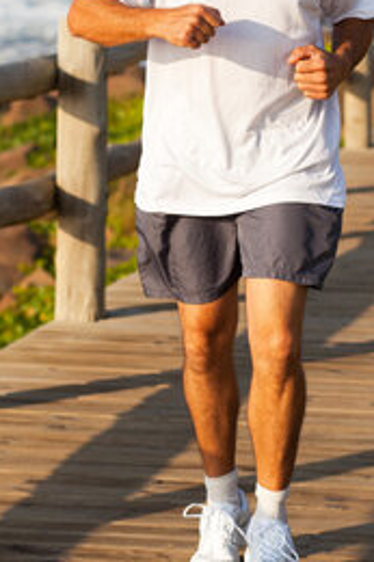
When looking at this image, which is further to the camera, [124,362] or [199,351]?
[124,362]

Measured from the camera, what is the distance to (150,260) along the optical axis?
4417 millimetres

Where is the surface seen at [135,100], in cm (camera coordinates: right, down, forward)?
(-57, -198, 2083)

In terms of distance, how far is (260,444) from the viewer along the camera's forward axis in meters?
4.40

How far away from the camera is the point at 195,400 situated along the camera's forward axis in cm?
449

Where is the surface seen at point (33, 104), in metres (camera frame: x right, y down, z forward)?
(-1.69, -1.93, 20.86)

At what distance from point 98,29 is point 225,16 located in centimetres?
30

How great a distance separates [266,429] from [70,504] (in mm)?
891

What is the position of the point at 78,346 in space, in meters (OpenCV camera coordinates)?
(-0.39, 0.24, 6.95)

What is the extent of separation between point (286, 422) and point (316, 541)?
1.80 feet

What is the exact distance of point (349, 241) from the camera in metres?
9.16

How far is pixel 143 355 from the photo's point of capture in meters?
6.84

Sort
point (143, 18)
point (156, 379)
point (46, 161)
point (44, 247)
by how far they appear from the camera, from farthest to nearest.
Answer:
point (46, 161), point (44, 247), point (156, 379), point (143, 18)

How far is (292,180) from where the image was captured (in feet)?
13.9

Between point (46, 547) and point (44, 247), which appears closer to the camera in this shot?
point (46, 547)

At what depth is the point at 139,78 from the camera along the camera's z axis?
73.7 ft

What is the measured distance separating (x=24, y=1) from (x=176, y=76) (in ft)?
149

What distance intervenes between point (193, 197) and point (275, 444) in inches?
23.4

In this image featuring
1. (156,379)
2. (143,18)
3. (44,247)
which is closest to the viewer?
(143,18)

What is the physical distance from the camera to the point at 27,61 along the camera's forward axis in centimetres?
670

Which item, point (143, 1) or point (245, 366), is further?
point (245, 366)

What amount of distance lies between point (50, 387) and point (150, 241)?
204cm

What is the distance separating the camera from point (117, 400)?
6185 millimetres
